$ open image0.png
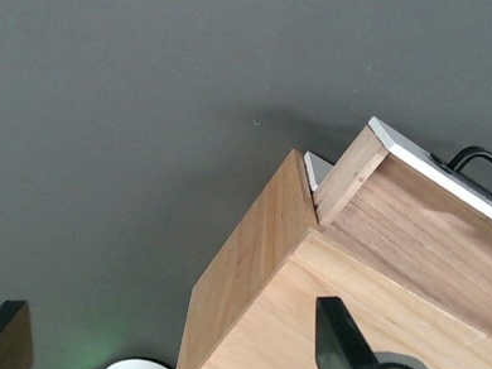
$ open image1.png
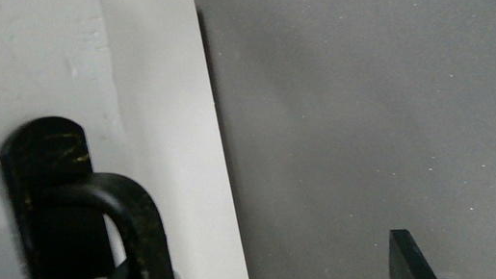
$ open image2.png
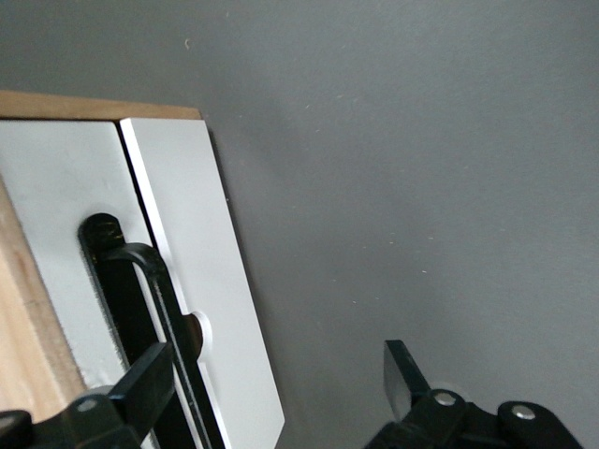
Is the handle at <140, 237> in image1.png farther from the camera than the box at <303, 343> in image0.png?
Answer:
No
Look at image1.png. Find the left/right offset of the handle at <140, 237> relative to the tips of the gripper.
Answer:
Left by 4.5cm
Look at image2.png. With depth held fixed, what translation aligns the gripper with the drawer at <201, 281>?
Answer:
Left by 6.7cm, then up by 1.2cm
